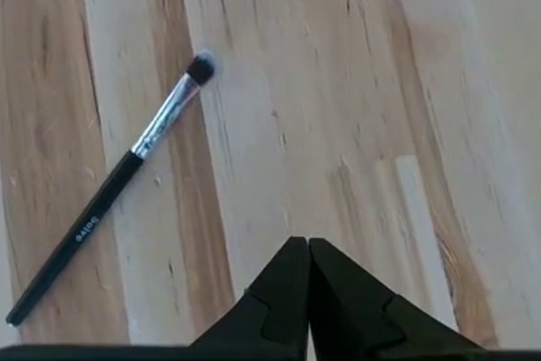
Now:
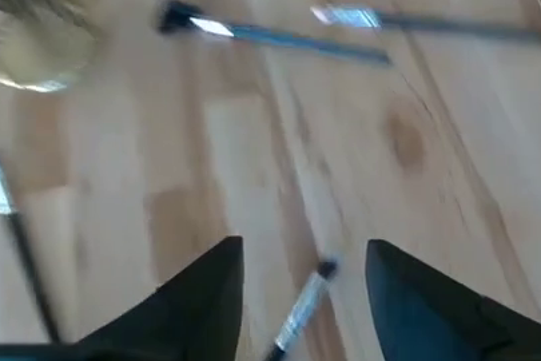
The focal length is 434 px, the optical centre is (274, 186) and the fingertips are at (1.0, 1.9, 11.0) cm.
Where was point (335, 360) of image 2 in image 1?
[203, 184]
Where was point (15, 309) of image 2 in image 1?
out of view
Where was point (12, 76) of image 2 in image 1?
out of view
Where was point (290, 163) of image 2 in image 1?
out of view
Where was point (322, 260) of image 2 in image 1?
[196, 59]
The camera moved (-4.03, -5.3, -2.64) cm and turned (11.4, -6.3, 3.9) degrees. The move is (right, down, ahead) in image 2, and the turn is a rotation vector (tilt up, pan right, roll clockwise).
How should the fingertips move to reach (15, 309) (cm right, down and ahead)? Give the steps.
Match in image 1: out of view, so can't triangulate
Estimated depth ≈ 23.3 cm
Right of the camera ≈ -14.1 cm
Down from the camera ≈ 6.7 cm
Offset = (right, down, depth) − fingertips = (-14.1, 6.7, 23.3) − (1.0, 1.9, 11.0) = (-15.1, 4.8, 12.3) cm
Between the fingers? no
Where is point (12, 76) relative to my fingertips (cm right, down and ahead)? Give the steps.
Match in image 1: out of view, so can't triangulate
Estimated depth ≈ 27.5 cm
Right of the camera ≈ -16.8 cm
Down from the camera ≈ -7.0 cm
Offset = (right, down, depth) − fingertips = (-16.8, -7.0, 27.5) − (1.0, 1.9, 11.0) = (-17.8, -8.9, 16.5) cm
Between the fingers? no
